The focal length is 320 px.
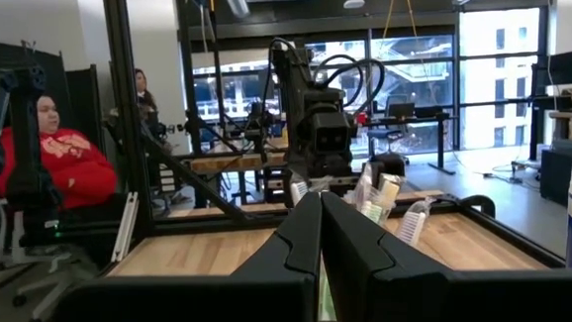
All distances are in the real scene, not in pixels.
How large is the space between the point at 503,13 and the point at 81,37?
523.5 cm

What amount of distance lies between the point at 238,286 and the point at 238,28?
469.9 centimetres

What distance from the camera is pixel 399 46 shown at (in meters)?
4.479

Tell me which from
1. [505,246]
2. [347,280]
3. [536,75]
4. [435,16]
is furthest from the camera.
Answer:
[435,16]

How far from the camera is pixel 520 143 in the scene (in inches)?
181.25

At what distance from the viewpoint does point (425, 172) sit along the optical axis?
4036 mm

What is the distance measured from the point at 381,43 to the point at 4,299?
184.96 inches

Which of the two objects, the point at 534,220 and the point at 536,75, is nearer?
the point at 534,220

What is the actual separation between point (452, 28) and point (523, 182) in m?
2.336

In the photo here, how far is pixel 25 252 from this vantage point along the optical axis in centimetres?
74.3

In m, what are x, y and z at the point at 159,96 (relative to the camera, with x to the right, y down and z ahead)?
(-1.423, -0.727, 3.638)

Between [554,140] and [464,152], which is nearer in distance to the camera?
[554,140]

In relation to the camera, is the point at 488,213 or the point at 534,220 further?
the point at 534,220

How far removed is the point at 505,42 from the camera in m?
4.370

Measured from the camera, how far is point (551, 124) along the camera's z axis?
3.382 metres

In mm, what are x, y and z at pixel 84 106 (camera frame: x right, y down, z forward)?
(-2054, -556, 3291)

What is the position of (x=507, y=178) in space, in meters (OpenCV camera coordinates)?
(2.480, 0.200, 3.514)

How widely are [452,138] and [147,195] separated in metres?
4.867

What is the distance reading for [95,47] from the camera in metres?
3.368

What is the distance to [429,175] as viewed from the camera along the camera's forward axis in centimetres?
392.2

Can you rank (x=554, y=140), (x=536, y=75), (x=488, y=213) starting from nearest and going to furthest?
(x=488, y=213), (x=554, y=140), (x=536, y=75)

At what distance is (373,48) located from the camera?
4.494 m

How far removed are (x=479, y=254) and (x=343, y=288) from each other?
1.871 feet
